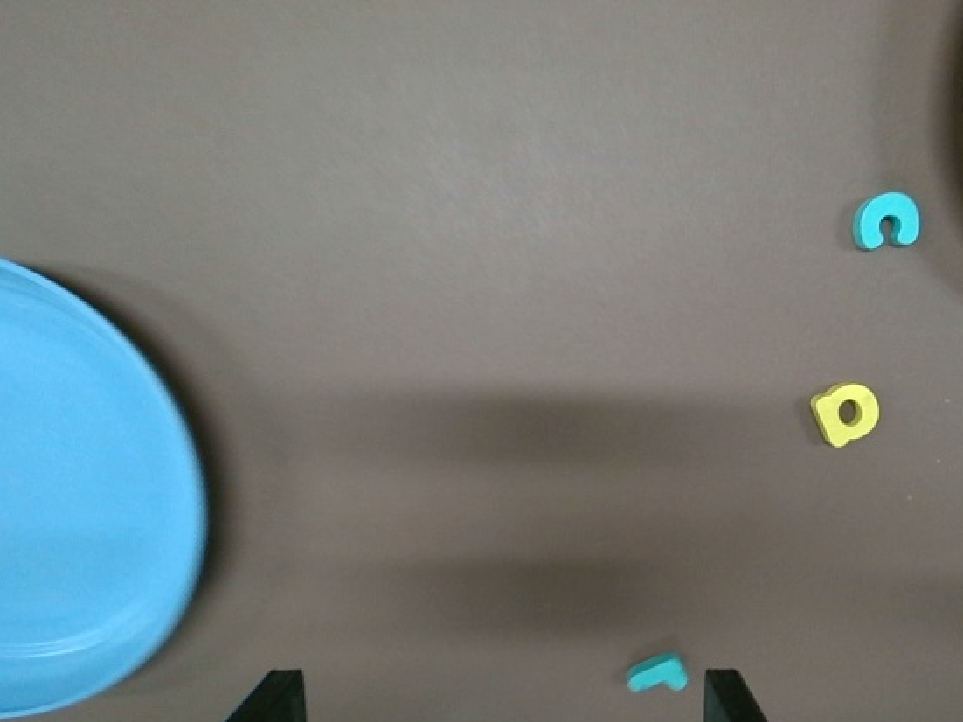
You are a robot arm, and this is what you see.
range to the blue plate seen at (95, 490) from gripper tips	22.4 cm.
